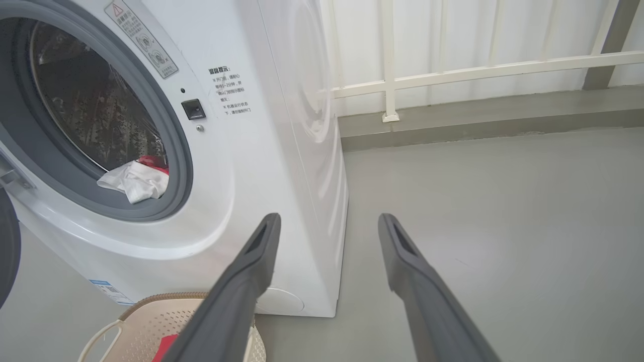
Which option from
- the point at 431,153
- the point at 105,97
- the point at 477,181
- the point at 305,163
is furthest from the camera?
the point at 431,153

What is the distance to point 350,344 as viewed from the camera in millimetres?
505

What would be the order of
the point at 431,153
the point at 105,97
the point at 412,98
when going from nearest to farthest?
the point at 105,97 → the point at 431,153 → the point at 412,98

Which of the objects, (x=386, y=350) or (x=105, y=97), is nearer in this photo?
(x=386, y=350)

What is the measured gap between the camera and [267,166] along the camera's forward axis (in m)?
0.302

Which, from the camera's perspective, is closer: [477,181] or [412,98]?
[477,181]

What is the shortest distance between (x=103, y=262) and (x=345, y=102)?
45.63 inches

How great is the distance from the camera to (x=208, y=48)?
0.229 metres

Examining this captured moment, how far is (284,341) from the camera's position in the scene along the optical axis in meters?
0.535

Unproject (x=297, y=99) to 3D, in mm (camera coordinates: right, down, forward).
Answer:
(-34, -145, 349)

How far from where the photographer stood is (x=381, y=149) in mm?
1147

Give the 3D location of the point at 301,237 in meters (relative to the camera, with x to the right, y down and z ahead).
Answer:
(-0.029, 0.053, 0.373)

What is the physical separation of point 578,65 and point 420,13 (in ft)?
2.183

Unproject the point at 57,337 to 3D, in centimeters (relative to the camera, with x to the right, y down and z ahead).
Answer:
(-73.9, 38.0, 65.2)

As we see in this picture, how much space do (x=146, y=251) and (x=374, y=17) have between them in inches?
46.04

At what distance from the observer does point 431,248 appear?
65.4 centimetres

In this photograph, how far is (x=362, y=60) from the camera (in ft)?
3.674

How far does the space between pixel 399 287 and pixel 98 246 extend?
61.8cm

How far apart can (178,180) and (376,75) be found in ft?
3.521

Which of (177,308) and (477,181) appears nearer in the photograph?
(177,308)

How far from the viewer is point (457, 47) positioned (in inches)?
40.44

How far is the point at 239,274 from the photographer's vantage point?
0.250 feet

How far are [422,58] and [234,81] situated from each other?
3.671 feet
